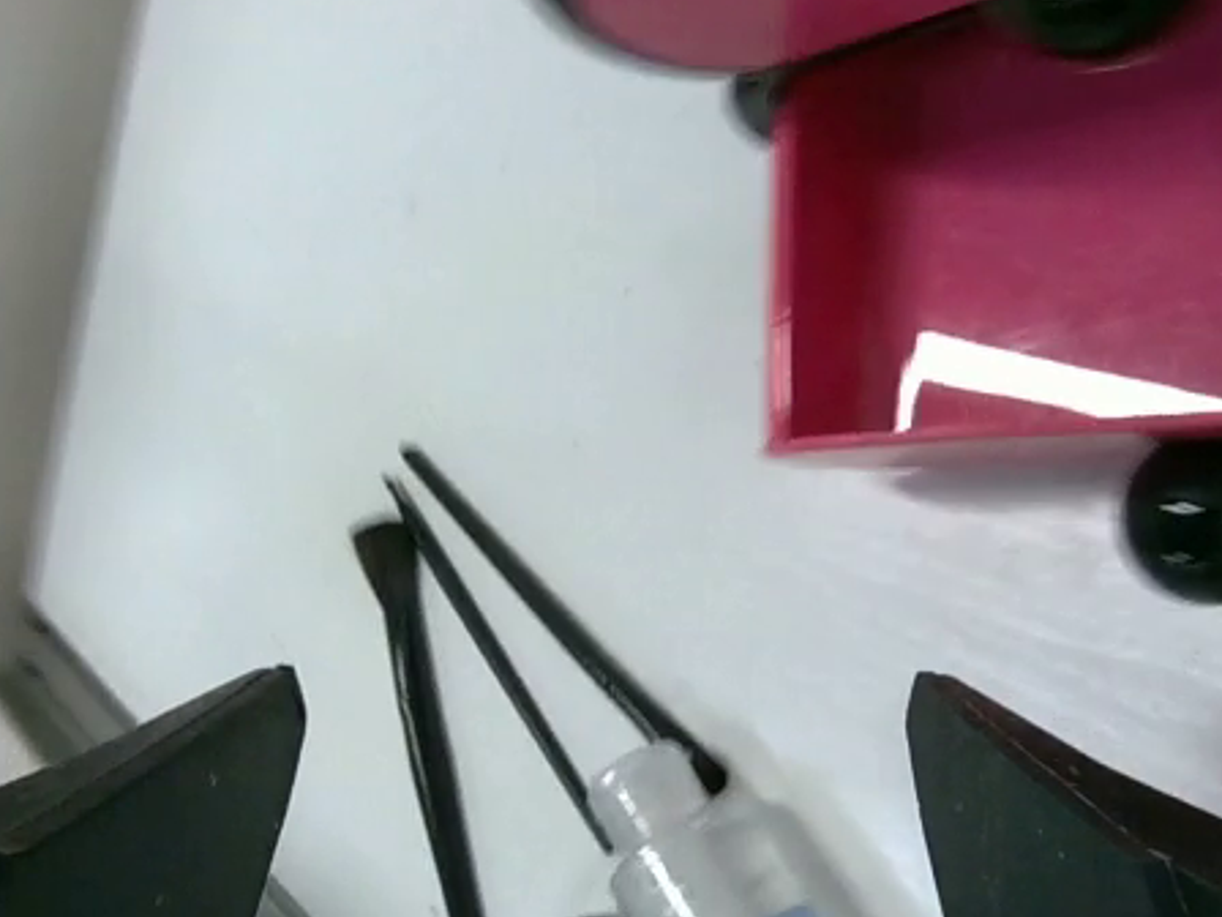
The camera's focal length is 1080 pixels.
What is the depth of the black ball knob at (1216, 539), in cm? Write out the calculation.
Real size ≈ 2.7 cm
Edges: (1216, 440), (1216, 601)
Apparent size = 601 - 440 = 161 px
Distance = focal length × real size / apparent size = 1080 × 2.7 / 161 = 18.1 cm
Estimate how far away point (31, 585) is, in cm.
63.7
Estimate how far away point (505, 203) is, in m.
0.36
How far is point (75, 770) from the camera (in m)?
0.10
